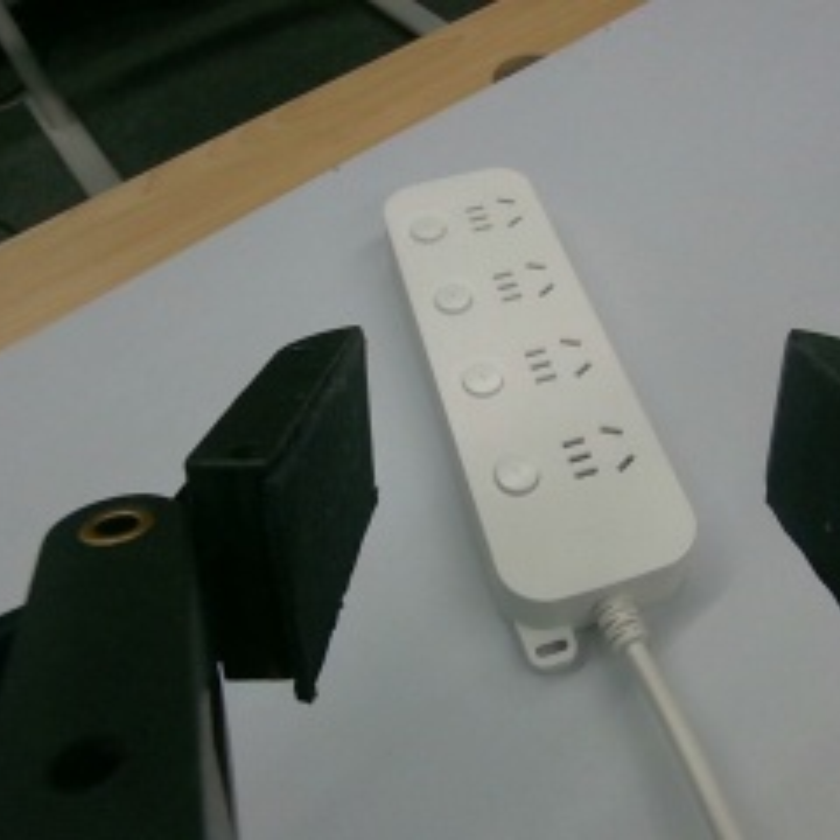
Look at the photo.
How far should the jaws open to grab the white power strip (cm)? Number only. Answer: 6.9
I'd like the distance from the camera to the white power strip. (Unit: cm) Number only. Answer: 27.4
